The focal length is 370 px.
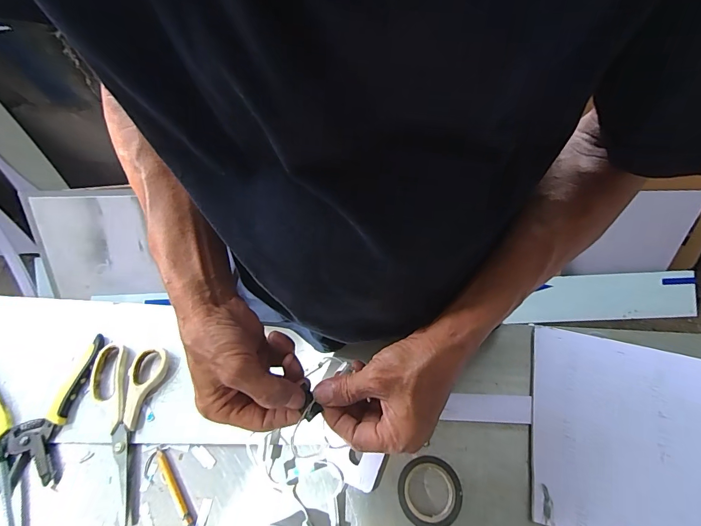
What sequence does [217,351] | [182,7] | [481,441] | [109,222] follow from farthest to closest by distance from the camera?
[109,222] > [481,441] > [217,351] > [182,7]

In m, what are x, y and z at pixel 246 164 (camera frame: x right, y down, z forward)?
(-0.074, -0.070, 0.265)

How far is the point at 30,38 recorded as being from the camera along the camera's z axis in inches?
35.58

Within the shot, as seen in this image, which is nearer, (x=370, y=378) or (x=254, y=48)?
(x=254, y=48)

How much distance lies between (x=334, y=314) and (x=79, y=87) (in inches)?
43.44

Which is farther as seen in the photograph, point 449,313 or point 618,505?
point 618,505

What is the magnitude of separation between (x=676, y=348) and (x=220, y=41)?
53.8 cm

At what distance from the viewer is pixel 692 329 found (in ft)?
3.845

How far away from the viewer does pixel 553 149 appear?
0.912ft

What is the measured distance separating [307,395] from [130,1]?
0.930 feet

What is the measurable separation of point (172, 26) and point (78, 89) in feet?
3.576

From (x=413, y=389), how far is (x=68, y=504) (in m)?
0.378

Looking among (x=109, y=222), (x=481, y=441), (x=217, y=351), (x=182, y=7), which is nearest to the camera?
(x=182, y=7)

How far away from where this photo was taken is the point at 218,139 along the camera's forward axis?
25.7 centimetres

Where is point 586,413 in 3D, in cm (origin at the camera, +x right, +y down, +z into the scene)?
(25.4, 16.1, 38.4)

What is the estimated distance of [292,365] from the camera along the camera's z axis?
31.8cm

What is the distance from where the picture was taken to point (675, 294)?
1187 millimetres

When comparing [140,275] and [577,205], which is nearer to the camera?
[577,205]

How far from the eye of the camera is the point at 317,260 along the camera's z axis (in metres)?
0.273

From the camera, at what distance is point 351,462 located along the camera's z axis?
37.4cm

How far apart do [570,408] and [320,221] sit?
345 mm

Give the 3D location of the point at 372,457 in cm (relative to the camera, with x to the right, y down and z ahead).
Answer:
(2.3, 20.1, 37.5)

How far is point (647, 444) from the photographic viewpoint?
1.186 ft
